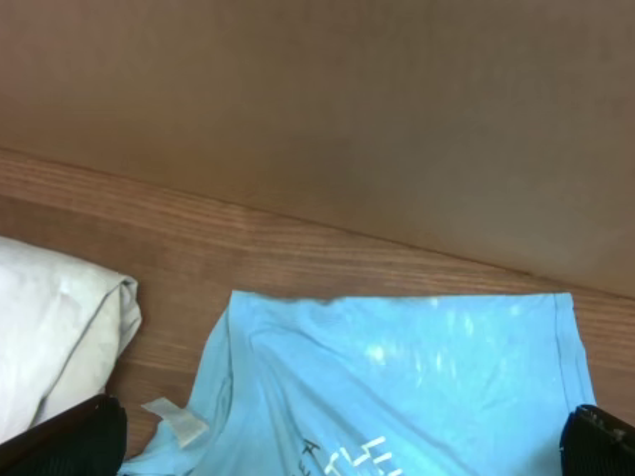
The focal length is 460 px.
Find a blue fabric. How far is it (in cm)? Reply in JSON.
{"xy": [385, 405], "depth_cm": 40.2}
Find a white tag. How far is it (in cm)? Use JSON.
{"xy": [185, 425], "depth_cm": 37.5}
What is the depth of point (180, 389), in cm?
38.8
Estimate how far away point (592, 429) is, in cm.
8.5
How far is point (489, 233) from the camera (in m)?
0.398
